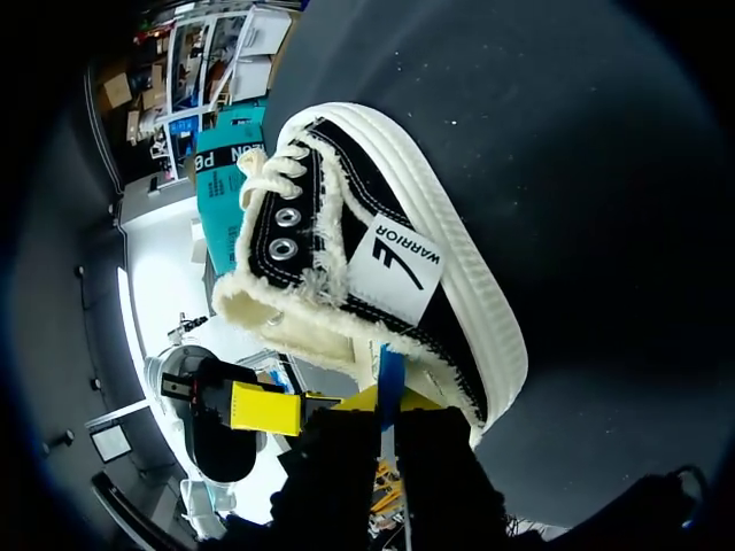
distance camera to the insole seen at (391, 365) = 3 inches
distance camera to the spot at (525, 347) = 4 inches
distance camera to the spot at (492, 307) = 4 inches
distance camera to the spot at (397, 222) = 4 inches
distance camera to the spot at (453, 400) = 4 inches
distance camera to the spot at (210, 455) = 5 inches
